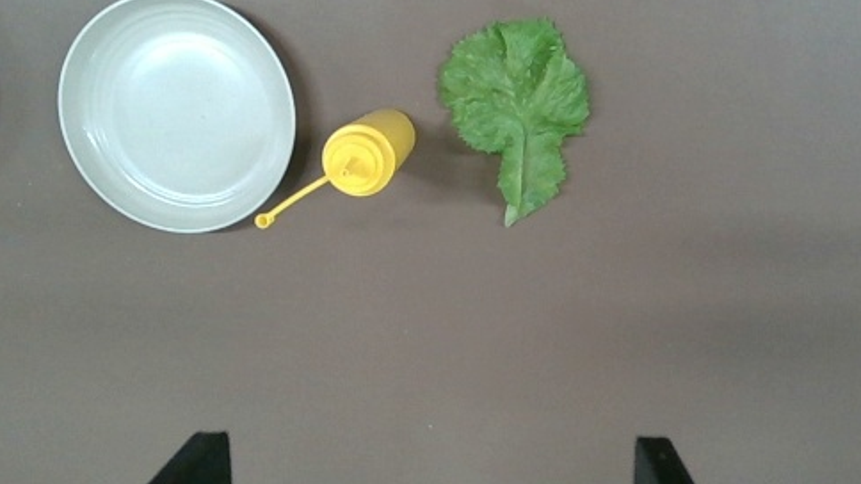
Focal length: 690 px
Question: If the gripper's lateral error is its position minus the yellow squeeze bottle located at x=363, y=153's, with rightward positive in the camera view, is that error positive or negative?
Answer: positive

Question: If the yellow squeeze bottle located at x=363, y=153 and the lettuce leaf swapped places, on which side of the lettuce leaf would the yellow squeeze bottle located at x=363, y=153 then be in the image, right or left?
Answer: right

